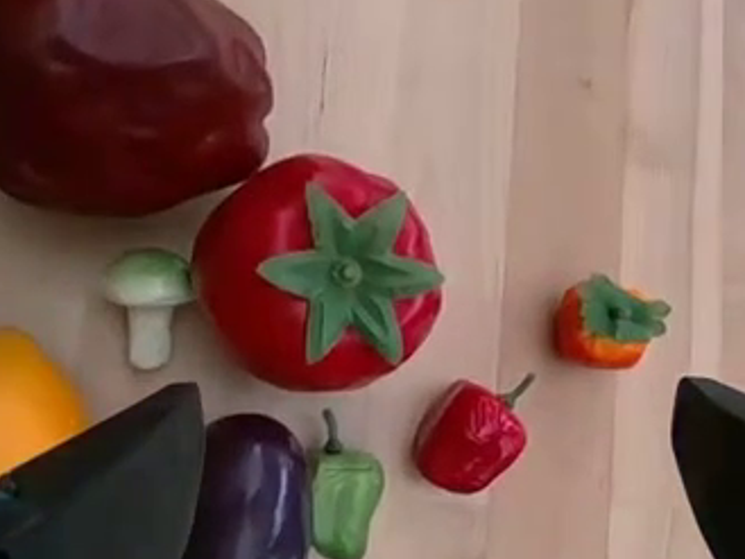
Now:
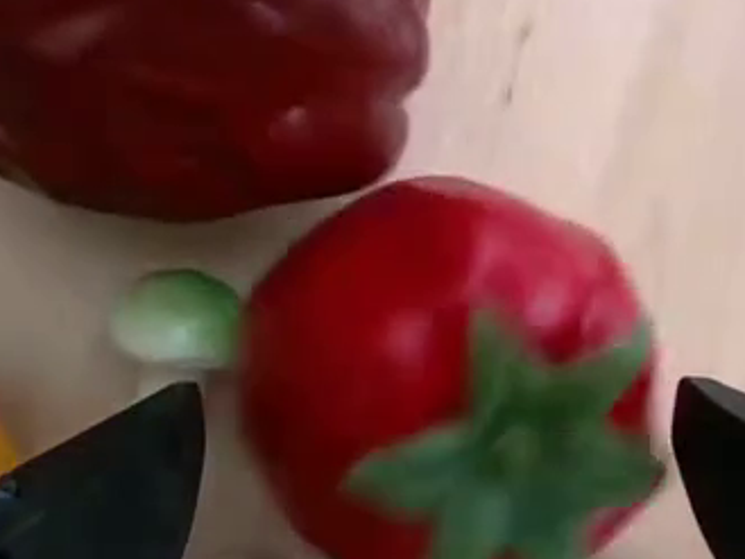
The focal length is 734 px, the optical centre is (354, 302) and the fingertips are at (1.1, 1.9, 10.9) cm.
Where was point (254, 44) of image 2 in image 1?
[182, 105]
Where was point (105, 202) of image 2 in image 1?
[104, 210]
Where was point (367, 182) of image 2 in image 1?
[252, 171]
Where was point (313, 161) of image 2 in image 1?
[220, 162]
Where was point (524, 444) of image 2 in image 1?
[351, 269]
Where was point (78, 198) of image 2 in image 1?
[89, 210]
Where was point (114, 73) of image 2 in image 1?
[107, 131]
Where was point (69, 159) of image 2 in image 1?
[84, 187]
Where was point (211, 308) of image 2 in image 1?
[169, 268]
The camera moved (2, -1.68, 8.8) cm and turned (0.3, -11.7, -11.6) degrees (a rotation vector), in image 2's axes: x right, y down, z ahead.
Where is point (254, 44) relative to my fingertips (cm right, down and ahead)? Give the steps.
Match in image 1: (182, 105)
Lens distortion: small
With the camera's turn undone = (182, 105) rotated by (-0.3, 11.7, 11.6) degrees = (375, 98)
Disparity in x = 375 − 254 = 121 px
Pixels from centre = 375 − 354 = 21 px
Depth = (focal length × move right − pixels from centre × move ahead) ÷ disparity = (734 × 2 − 21 × 8.8) ÷ 121 = (1468 − 184.8) ÷ 121 = 1283.2 ÷ 121 = 10.6 cm
Right of the camera = (x − centre x) × depth ÷ focal length = (254 − 354) × 10.6 ÷ 734 = -1.4 cm
Down from the camera = (y − centre y) × depth ÷ focal length = (44 − 302) × 10.6 ÷ 734 = -3.7 cm
From the fingertips = (right, down, depth) − fingertips = (-1.4, -3.7, 10.6) − (1.1, 1.9, 10.9) = (-2.5, -5.6, -0.3) cm
Is that point where the fingertips would close? no
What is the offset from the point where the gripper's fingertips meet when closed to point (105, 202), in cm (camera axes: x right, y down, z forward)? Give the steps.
Match in image 1: (104, 210)
Lens distortion: small
With the camera's turn undone = (104, 210) rotated by (-0.3, 11.7, 11.6) degrees = (283, 186)
Disparity in x = 283 − 105 = 178 px
Pixels from centre = 283 − 354 = -71 px
Depth = (focal length × move right − pixels from centre × move ahead) ÷ disparity = (734 × 2 − (-71) × 8.8) ÷ 178 = (1468 − (-624.8)) ÷ 178 = 2092.8 ÷ 178 = 11.8 cm
Right of the camera = (x − centre x) × depth ÷ focal length = (105 − 354) × 11.8 ÷ 734 = -4.0 cm
Down from the camera = (y − centre y) × depth ÷ focal length = (202 − 302) × 11.8 ÷ 734 = -1.6 cm
From the fingertips = (right, down, depth) − fingertips = (-4.0, -1.6, 11.8) − (1.1, 1.9, 10.9) = (-5.1, -3.5, 0.9) cm
Is that point where the fingertips would close? no
